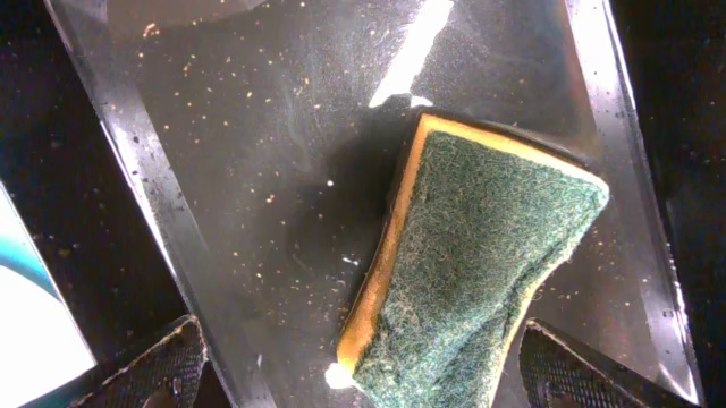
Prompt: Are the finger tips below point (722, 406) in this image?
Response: no

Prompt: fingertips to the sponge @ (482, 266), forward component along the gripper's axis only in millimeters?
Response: around 17 millimetres

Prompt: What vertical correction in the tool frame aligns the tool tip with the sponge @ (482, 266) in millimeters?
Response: 11 millimetres up

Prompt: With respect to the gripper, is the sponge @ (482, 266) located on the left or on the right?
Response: right

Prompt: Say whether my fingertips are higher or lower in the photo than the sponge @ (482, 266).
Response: lower

